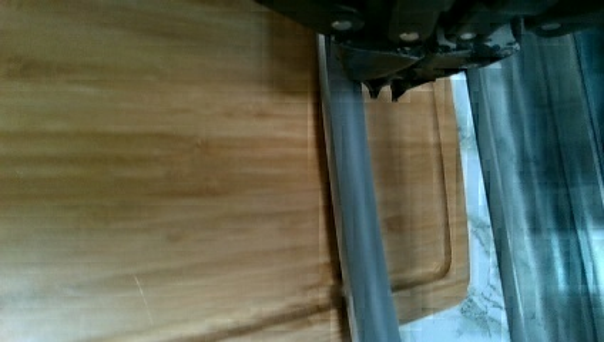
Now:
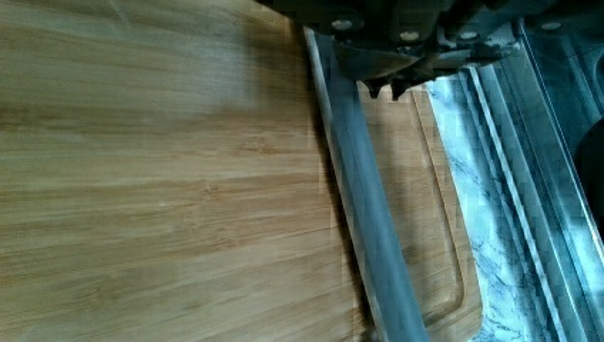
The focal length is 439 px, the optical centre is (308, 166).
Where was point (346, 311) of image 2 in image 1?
[318, 263]
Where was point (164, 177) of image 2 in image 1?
[161, 129]
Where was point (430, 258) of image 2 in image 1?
[419, 229]
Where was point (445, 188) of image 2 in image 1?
[449, 165]
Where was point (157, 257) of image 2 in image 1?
[146, 194]
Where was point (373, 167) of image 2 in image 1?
[361, 138]
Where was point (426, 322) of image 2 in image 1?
[403, 286]
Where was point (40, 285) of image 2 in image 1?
[48, 204]
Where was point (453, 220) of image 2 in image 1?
[453, 197]
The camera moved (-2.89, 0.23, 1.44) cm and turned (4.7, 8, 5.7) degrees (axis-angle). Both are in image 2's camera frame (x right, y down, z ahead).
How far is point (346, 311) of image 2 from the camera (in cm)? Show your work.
In image 1: (318, 263)
Lens distortion: small
Corrected for the turn = (318, 263) rotated by (-4.7, -8, -5.7) degrees = (268, 304)
Disparity in x = 268 - 346 = -78 px
Pixels from centre = 268 - 308 = -40 px
Depth = (focal length * move right - pixels from centre * move ahead) / disparity = (439 * (-2.89) - (-40) * 1.44) / (-78) = (-1268.71 - (-57.6)) / (-78) = -1211.11 / (-78) = 15.5 cm
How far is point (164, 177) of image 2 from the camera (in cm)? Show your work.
In image 1: (161, 129)
Lens distortion: small
Corrected for the turn = (161, 129) rotated by (-4.7, -8, -5.7) degrees = (88, 183)
Disparity in x = 88 - 164 = -76 px
Pixels from centre = 88 - 308 = -220 px
Depth = (focal length * move right - pixels from centre * move ahead) / disparity = (439 * (-2.89) - (-220) * 1.44) / (-76) = (-1268.71 - (-316.8)) / (-76) = -951.91 / (-76) = 12.5 cm
